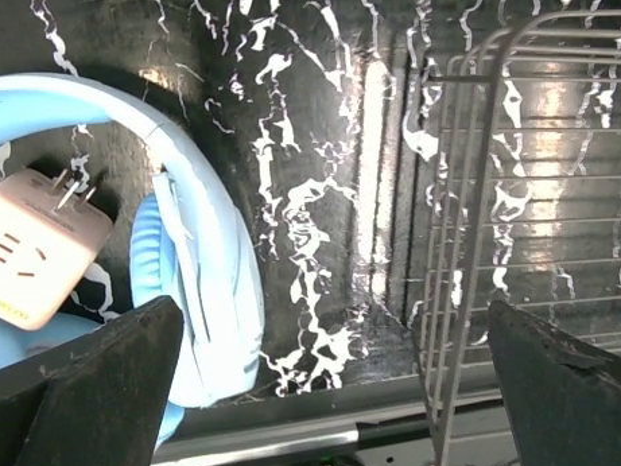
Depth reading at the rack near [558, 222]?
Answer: Maybe 0.361m.
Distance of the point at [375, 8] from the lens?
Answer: That's 0.297m.
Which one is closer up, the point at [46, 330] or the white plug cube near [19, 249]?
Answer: The white plug cube near [19, 249] is nearer the lens.
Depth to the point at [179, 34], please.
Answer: 0.289m or so.
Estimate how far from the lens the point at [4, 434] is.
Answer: 0.071m or so.
